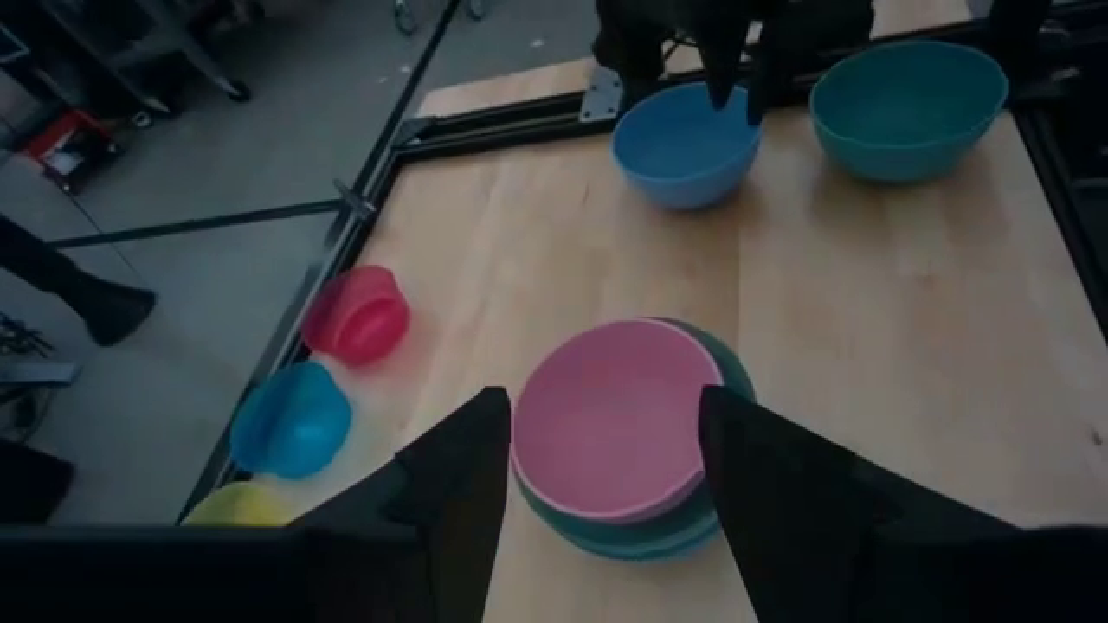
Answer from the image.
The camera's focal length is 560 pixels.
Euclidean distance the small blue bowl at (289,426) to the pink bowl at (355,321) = 0.134 m
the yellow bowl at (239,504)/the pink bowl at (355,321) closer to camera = the yellow bowl
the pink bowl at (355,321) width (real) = 0.114 m
